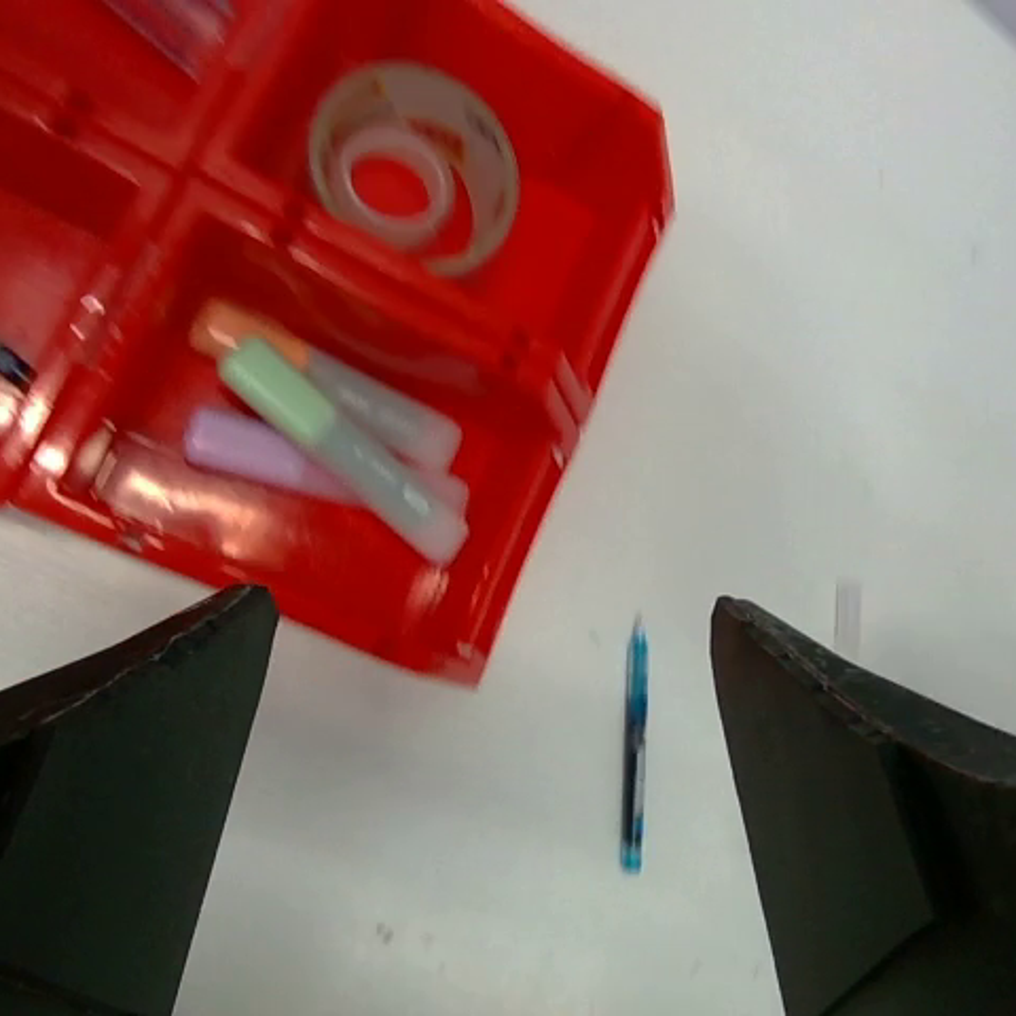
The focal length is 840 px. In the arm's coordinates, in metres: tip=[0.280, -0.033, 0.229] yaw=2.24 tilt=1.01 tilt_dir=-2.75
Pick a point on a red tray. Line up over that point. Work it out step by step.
Red tray: at (85, 191)
Spot straight below the gripper: (303, 587)
Error right in the image: about -0.083 m
Error up in the image: about 0.136 m
Image right, in the arm's axes = (cos(yaw), sin(yaw)) = (cos(2.24), sin(2.24)) = (-0.620, 0.784)
Image up, in the arm's axes = (-sin(yaw), cos(yaw)) = (-0.784, -0.620)
Move = error right * image right + error up * image up = -0.083 * (-0.620, 0.784) + 0.136 * (-0.784, -0.620) = (-0.055, -0.149) m
New position = tip + move = (0.280, -0.033) + (-0.055, -0.149) = (0.225, -0.182) m
Length of the move = sqrt((-0.055)^2 + (-0.149)^2) = 0.159 m
Lined up to begin with (within 0.02 m)? 0.159 >= 0.02, so no
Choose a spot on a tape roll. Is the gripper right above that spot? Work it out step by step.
Tape roll: at (420, 100)
Spot straight below the gripper: (303, 587)
Error right in the image: about 0.037 m
Error up in the image: about 0.200 m
Image right, in the arm's axes = (cos(yaw), sin(yaw)) = (cos(2.24), sin(2.24)) = (-0.620, 0.784)
Image up, in the arm's axes = (-sin(yaw), cos(yaw)) = (-0.784, -0.620)
Move = error right * image right + error up * image up = 0.037 * (-0.620, 0.784) + 0.200 * (-0.784, -0.620) = (-0.180, -0.095) m
New position = tip + move = (0.280, -0.033) + (-0.180, -0.095) = (0.100, -0.128) m
Length of the move = sqrt((-0.180)^2 + (-0.095)^2) = 0.204 m
Lined up (within 0.02 m)? 0.204 >= 0.02, so no
